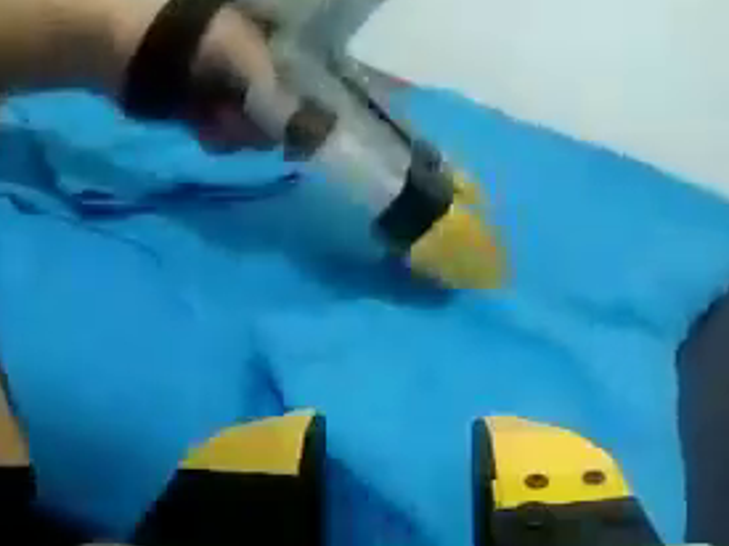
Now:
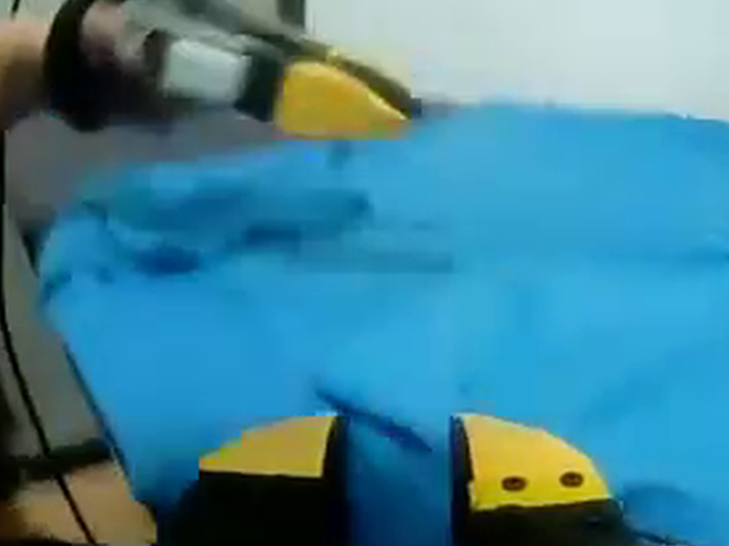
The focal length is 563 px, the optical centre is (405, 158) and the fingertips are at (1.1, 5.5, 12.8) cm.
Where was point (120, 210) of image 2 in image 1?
[54, 138]
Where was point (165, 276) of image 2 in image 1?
[93, 222]
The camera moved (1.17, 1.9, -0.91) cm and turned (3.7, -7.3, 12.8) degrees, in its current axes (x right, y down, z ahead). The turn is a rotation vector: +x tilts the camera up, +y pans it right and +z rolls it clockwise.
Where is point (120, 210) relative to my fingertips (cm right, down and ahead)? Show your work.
In image 1: (54, 138)
Lens distortion: too large to triangulate
Depth ≈ 30.9 cm
Right of the camera ≈ -17.2 cm
Down from the camera ≈ 3.1 cm
Offset = (right, down, depth) - fingertips = (-17.2, 3.1, 30.9) - (1.1, 5.5, 12.8) = (-18.3, -2.4, 18.1) cm
Between the fingers? no
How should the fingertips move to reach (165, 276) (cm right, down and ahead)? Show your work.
In image 1: (93, 222)
Lens distortion: too large to triangulate
Depth ≈ 24.6 cm
Right of the camera ≈ -11.4 cm
Down from the camera ≈ 5.6 cm
Offset = (right, down, depth) - fingertips = (-11.4, 5.6, 24.6) - (1.1, 5.5, 12.8) = (-12.5, 0.1, 11.8) cm
Between the fingers? no
